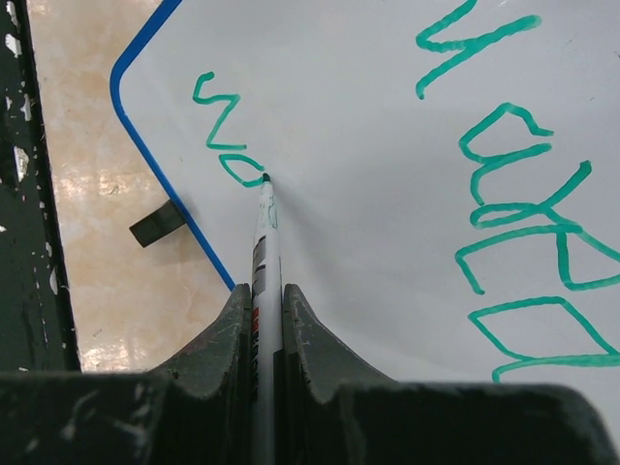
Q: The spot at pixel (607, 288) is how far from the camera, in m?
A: In this image, the depth of the spot at pixel (607, 288) is roughly 0.142 meters.
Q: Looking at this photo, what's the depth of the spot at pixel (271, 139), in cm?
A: In this image, the depth of the spot at pixel (271, 139) is roughly 17.2 centimeters.
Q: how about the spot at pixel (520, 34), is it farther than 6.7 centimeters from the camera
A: yes
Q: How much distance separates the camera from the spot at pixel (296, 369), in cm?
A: The distance between the lens and the spot at pixel (296, 369) is 7.4 centimeters.
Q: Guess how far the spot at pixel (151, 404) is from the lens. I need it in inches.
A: Measured from the camera, the spot at pixel (151, 404) is 1.2 inches away.
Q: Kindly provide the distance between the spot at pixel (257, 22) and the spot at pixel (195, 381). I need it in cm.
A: A straight line from the spot at pixel (257, 22) to the spot at pixel (195, 381) would be 13.0 centimeters long.
